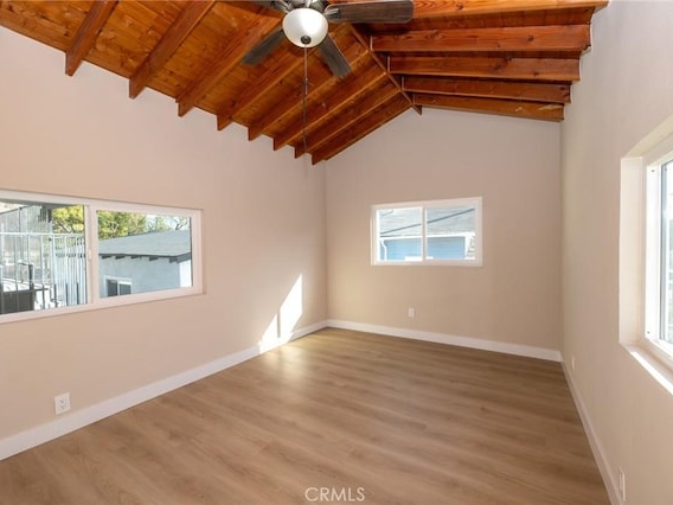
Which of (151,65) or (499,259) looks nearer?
(151,65)

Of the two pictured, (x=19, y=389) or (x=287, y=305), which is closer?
(x=19, y=389)

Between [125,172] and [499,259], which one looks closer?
[125,172]

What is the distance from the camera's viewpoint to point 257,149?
428cm

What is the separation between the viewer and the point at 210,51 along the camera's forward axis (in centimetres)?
282

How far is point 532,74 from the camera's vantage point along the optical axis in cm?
273

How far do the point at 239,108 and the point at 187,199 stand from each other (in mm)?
1148

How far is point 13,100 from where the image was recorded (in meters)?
2.26

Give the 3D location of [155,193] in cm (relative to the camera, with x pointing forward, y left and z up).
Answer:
(314, 175, 57)

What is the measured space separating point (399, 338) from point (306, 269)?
1.77 m

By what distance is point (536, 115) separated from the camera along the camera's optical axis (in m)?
3.46

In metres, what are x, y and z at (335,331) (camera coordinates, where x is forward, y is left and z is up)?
(5.31, 0.01, -1.29)

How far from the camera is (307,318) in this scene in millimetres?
5188

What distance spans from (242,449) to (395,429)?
44.9 inches

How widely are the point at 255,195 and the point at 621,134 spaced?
11.9 feet

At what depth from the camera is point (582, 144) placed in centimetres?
249

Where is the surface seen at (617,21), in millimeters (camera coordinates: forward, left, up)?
(1679, -1454, 1192)

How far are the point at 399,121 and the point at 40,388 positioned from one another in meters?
4.95

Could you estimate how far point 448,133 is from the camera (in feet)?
14.6

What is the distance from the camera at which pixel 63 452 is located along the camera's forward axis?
7.45ft

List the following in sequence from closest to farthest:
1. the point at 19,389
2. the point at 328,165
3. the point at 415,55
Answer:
the point at 19,389 → the point at 415,55 → the point at 328,165

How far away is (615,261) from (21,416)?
3.90 m

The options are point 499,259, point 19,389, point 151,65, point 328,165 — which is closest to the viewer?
point 19,389
